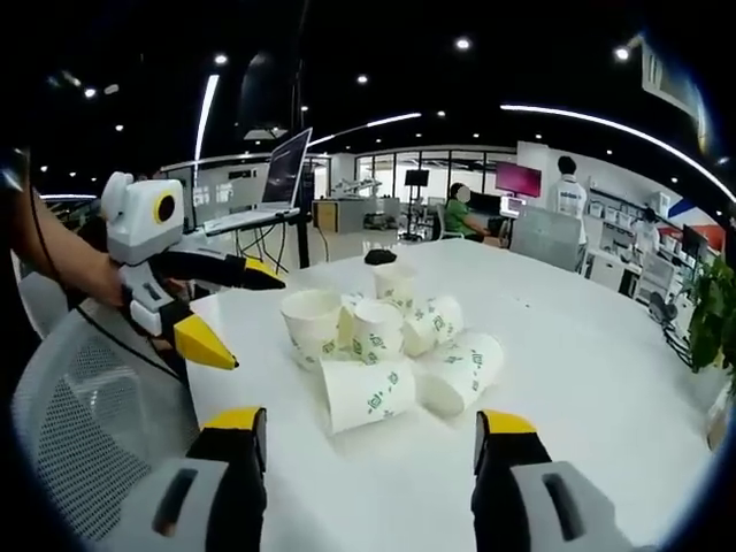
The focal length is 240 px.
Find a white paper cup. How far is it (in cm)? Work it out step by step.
Position in the image: (380, 321)
Edges: (354, 331), (401, 331)
Apparent size = 401 - 354 = 47 px
Actual size ≈ 5.0 cm
Distance = focal length × actual size / apparent size = 240 × 5.0 / 47 = 25.5 cm
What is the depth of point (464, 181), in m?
4.770
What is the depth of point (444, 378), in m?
0.213
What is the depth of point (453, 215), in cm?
247.2
